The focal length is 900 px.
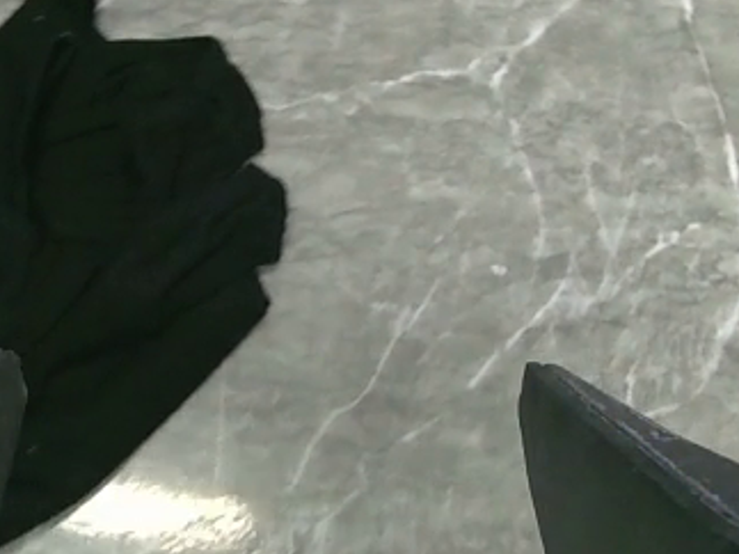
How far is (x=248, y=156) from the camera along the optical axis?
1.513ft

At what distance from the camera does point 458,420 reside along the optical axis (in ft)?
1.458

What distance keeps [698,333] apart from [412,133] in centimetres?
18.6

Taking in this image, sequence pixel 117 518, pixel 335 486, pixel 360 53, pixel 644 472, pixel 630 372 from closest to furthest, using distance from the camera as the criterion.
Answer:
pixel 644 472, pixel 117 518, pixel 335 486, pixel 630 372, pixel 360 53

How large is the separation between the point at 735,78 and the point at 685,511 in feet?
1.717

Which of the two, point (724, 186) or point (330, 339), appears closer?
point (330, 339)

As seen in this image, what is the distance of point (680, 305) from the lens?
1.615ft

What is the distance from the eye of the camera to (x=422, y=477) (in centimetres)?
43.0

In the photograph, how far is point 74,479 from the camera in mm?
387

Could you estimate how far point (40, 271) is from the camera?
402 millimetres

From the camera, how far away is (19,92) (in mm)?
429

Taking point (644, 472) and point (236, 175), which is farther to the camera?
point (236, 175)

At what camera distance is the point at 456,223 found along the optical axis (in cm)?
48.3

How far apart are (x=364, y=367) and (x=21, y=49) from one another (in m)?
0.237

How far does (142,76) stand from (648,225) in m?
0.286

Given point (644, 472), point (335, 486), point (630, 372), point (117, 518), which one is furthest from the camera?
point (630, 372)

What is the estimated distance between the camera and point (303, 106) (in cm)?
48.9

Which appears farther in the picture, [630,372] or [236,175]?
[630,372]

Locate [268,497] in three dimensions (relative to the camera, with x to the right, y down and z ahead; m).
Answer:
(-0.047, 0.102, 0.412)

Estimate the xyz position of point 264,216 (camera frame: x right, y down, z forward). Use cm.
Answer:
(-5.2, -3.0, 43.8)

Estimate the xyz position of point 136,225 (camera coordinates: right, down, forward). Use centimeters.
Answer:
(-11.0, -2.4, 41.4)

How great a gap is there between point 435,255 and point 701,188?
16.6cm

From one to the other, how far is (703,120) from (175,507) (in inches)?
14.66
